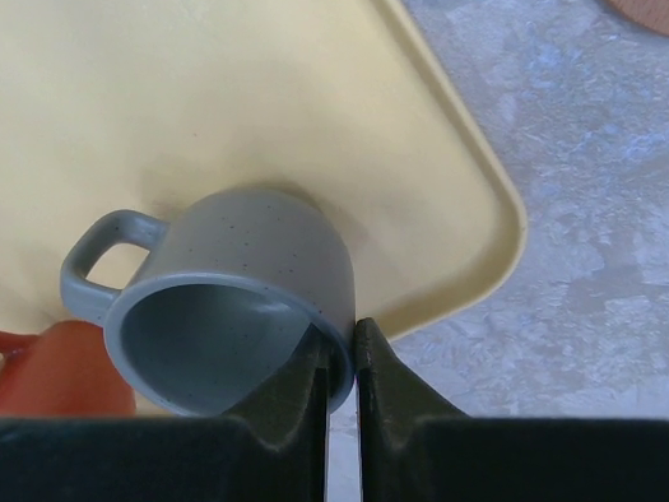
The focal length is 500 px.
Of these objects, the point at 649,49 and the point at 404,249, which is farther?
the point at 404,249

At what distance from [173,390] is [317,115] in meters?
0.09

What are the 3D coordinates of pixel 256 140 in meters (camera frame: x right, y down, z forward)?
(-0.024, -0.034, 0.156)

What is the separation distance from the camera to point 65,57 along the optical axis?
0.14 m

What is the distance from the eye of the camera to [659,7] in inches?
4.81

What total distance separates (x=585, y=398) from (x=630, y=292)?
71 millimetres

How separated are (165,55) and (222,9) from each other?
2.1cm

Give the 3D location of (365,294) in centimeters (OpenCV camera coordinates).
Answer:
(1.2, 1.7, 19.5)

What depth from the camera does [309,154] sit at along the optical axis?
15.8 cm

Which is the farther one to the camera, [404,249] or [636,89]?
[404,249]

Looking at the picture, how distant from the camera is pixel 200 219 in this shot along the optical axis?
136 mm

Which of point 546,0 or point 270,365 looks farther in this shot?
point 270,365

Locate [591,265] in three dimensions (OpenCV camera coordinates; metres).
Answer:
(0.096, 0.005, 0.183)

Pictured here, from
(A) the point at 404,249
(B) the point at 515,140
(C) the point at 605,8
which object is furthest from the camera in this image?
(A) the point at 404,249

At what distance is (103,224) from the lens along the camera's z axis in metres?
0.15

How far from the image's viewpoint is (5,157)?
6.50 inches

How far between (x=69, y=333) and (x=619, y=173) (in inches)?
8.33

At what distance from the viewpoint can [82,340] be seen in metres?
0.20

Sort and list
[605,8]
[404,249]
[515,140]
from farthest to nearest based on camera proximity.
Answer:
[404,249]
[515,140]
[605,8]

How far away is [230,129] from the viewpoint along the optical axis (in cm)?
15.4

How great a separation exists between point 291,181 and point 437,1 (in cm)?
6.7

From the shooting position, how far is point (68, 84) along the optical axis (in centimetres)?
14.8

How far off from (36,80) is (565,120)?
15.5 cm
